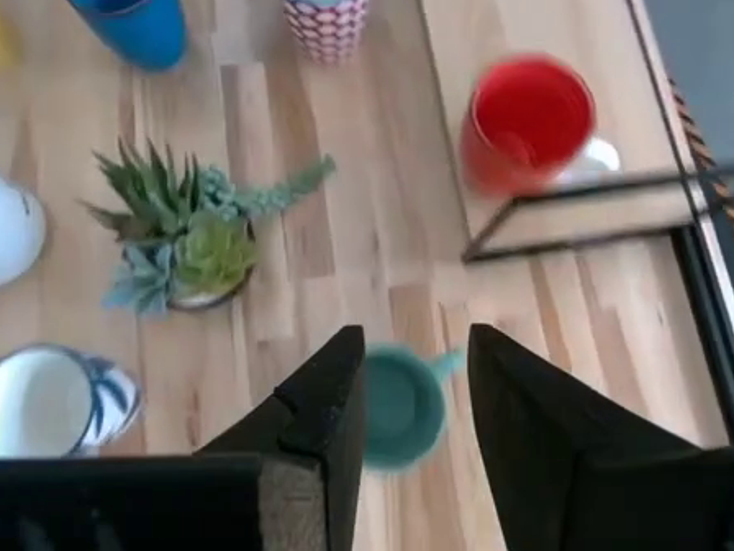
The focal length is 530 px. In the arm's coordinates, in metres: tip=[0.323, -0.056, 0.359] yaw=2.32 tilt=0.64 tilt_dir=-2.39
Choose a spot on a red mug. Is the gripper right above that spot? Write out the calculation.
Red mug: pixel (531, 148)
Spot straight below the gripper: (383, 395)
Gap right in the picture ~ 0.118 m
Gap up in the picture ~ 0.192 m
Picture right, in the arm's axes = (cos(yaw), sin(yaw)) = (cos(2.32), sin(2.32)) = (-0.681, 0.732)
Picture up, in the arm's axes = (-sin(yaw), cos(yaw)) = (-0.732, -0.681)
Move = gap right * picture right + gap up * picture up = 0.118 * (-0.681, 0.732) + 0.192 * (-0.732, -0.681) = (-0.221, -0.044) m
Goal = tip + move = (0.323, -0.056) + (-0.221, -0.044) = (0.102, -0.100) m
Length of the move = sqrt((-0.221)**2 + (-0.044)**2) = 0.225 m
Lined up (within 0.02 m)? 0.225 >= 0.02, so no
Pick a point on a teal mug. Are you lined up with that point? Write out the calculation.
Teal mug: pixel (403, 392)
Spot straight below the gripper: (383, 395)
Gap right in the picture ~ 0.018 m
Gap up in the picture ~ 0.003 m
Picture right, in the arm's axes = (cos(yaw), sin(yaw)) = (cos(2.32), sin(2.32)) = (-0.681, 0.732)
Picture up, in the arm's axes = (-sin(yaw), cos(yaw)) = (-0.732, -0.681)
Move = gap right * picture right + gap up * picture up = 0.018 * (-0.681, 0.732) + 0.003 * (-0.732, -0.681) = (-0.014, 0.011) m
Goal = tip + move = (0.323, -0.056) + (-0.014, 0.011) = (0.309, -0.045) m
Length of the move = sqrt((-0.014)**2 + 0.011**2) = 0.018 m
Lined up (within 0.02 m)? 0.018 < 0.02, so yes
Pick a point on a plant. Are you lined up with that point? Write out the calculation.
Plant: pixel (215, 253)
Spot straight below the gripper: (383, 395)
Gap right in the picture ~ -0.132 m
Gap up in the picture ~ 0.103 m
Picture right, in the arm's axes = (cos(yaw), sin(yaw)) = (cos(2.32), sin(2.32)) = (-0.681, 0.732)
Picture up, in the arm's axes = (-sin(yaw), cos(yaw)) = (-0.732, -0.681)
Move = gap right * picture right + gap up * picture up = -0.132 * (-0.681, 0.732) + 0.103 * (-0.732, -0.681) = (0.014, -0.167) m
Goal = tip + move = (0.323, -0.056) + (0.014, -0.167) = (0.337, -0.223) m
Length of the move = sqrt(0.014**2 + (-0.167)**2) = 0.168 m
Lined up (within 0.02 m)? 0.168 >= 0.02, so no
